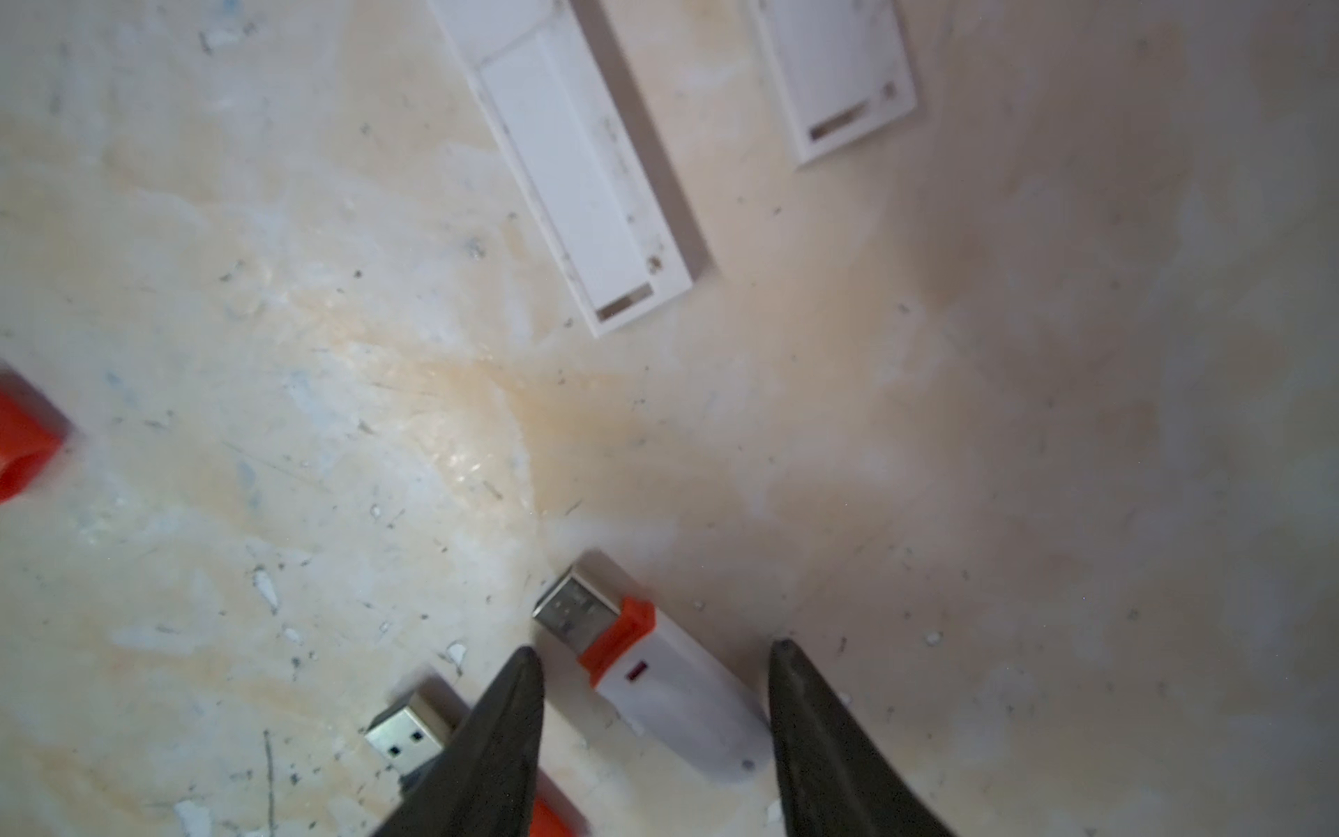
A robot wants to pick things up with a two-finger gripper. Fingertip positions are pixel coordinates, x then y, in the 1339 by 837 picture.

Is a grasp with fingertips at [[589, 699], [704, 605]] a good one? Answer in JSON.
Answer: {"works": true}

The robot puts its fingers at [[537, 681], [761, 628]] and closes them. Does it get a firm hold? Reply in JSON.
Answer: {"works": false, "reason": "slips"}

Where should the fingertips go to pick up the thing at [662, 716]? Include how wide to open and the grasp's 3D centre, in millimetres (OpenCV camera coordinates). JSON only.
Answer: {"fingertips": [[568, 727], [733, 578]], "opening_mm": 48, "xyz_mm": [-1, 48, 96]}

